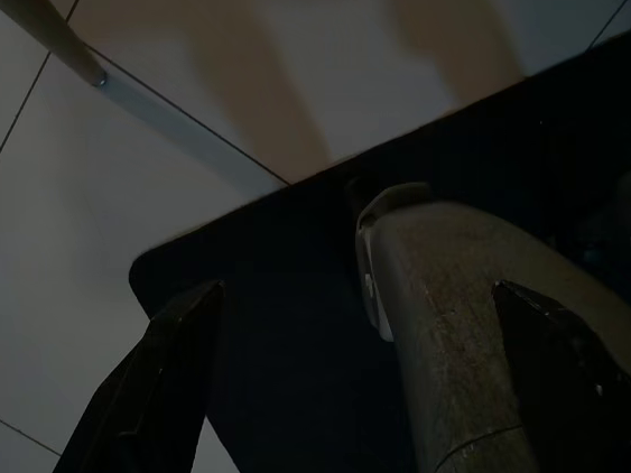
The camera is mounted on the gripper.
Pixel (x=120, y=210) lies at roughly 57.3 centimeters from the camera.
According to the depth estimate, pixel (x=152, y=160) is 56.4 centimeters from the camera.
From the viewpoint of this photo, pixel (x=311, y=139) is 57.4 centimeters away.
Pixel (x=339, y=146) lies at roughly 57.8 centimeters from the camera.
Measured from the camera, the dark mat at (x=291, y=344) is 62.3 centimeters away.
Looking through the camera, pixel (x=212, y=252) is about 59.3 centimeters away.
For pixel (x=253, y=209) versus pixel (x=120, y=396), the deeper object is pixel (x=253, y=209).
